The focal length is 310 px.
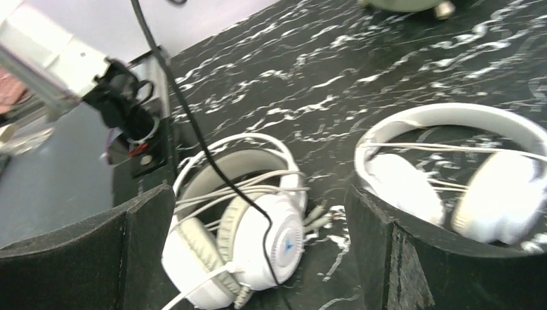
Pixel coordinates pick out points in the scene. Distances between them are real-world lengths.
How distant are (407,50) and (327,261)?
0.364m

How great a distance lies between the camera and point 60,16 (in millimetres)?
681

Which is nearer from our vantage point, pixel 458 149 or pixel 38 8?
pixel 458 149

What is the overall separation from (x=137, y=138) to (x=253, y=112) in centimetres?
22.2

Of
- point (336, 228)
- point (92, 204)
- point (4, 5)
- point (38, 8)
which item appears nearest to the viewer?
point (336, 228)

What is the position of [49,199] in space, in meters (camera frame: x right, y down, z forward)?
(-0.437, 0.088, 0.588)

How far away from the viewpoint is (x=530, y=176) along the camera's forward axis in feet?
0.850

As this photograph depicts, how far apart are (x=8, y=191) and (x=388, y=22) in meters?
0.861

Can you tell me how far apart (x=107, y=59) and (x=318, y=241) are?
42.8cm

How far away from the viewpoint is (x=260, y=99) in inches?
21.51

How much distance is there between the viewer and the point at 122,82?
49.4 centimetres

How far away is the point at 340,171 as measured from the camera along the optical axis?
1.331 ft

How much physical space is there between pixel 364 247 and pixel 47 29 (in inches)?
20.00

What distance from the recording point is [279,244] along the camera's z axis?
0.295 metres

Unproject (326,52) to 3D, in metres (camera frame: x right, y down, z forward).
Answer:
(0.097, -0.189, 0.561)

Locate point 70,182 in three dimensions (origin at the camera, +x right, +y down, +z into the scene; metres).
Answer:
(-0.403, 0.054, 0.599)

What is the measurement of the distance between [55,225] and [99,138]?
200mm

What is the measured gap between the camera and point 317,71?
538 millimetres

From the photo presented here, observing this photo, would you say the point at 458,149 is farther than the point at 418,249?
Yes

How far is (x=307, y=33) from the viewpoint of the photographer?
618 mm

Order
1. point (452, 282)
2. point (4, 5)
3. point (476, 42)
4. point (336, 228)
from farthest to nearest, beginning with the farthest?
point (476, 42), point (4, 5), point (336, 228), point (452, 282)

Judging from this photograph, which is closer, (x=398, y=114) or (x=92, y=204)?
(x=398, y=114)

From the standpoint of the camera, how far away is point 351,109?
0.461 m
